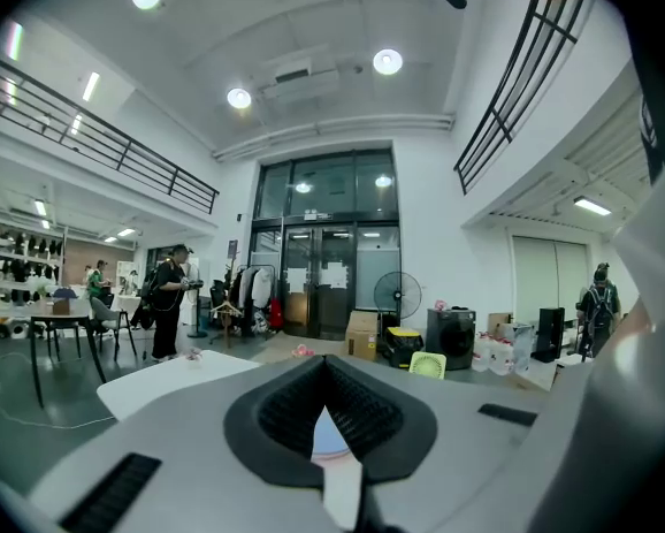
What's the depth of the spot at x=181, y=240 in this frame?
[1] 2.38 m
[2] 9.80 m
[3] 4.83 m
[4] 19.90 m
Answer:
[3]
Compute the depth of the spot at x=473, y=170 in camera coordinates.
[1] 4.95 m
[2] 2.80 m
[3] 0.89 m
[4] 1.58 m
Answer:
[2]
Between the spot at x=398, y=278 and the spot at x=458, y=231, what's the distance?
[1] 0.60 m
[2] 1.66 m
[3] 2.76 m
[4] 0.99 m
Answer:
[2]
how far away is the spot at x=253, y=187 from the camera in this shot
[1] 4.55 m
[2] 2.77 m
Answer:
[1]
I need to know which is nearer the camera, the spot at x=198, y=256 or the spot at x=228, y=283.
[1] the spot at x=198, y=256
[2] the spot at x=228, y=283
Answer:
[2]
